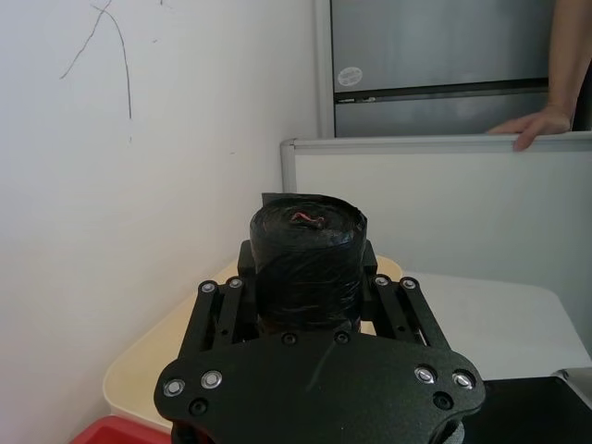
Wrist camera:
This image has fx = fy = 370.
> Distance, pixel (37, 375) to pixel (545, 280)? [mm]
About 866 millimeters, straight-line.
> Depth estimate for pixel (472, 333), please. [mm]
Looks like 586 millimeters.
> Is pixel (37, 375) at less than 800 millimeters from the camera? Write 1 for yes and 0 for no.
1
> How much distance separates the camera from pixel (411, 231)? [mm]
It's roughly 820 millimeters from the lens.
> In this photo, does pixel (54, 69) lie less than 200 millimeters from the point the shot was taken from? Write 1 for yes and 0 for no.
0
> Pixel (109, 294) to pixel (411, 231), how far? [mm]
Best guess: 625 millimeters.
